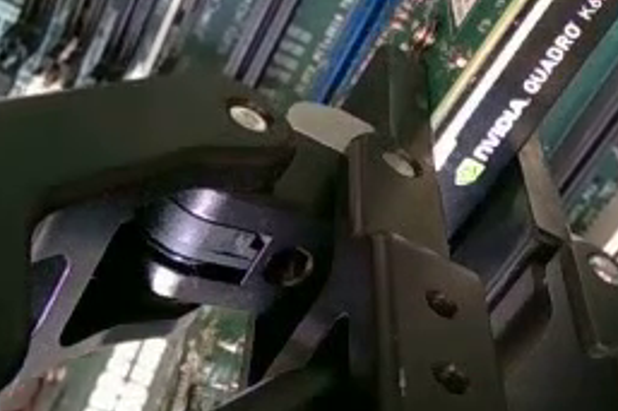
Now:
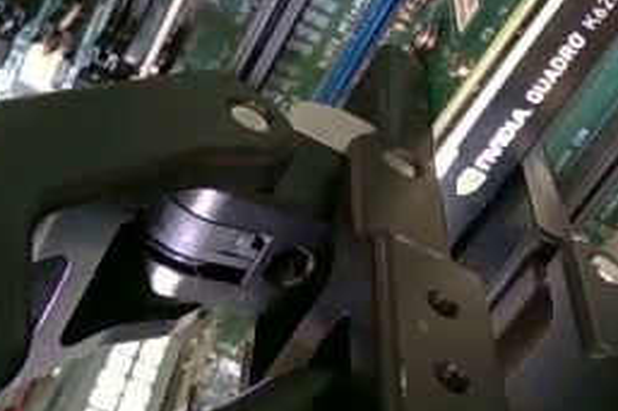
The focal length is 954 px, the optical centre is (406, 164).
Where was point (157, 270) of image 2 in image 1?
on the gripper
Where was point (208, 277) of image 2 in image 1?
on the gripper
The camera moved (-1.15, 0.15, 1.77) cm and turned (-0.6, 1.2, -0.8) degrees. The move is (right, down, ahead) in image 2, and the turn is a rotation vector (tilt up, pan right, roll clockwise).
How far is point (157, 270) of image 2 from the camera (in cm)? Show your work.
In image 1: it moves with the camera, so can't triangulate
Depth ≈ 10.8 cm
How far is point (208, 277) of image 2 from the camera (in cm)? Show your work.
In image 1: it moves with the camera, so can't triangulate
Depth ≈ 11.1 cm
